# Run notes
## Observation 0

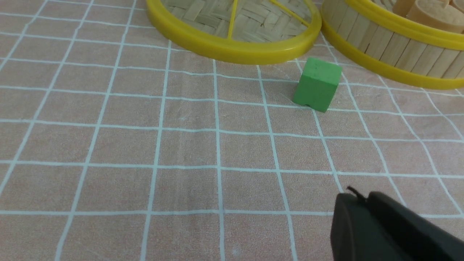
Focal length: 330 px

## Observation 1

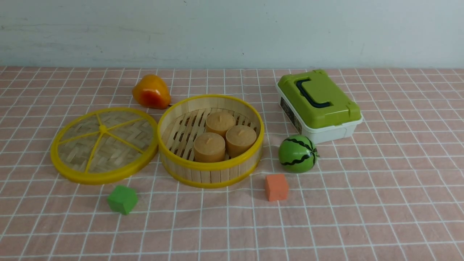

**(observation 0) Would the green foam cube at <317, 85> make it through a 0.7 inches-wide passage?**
No

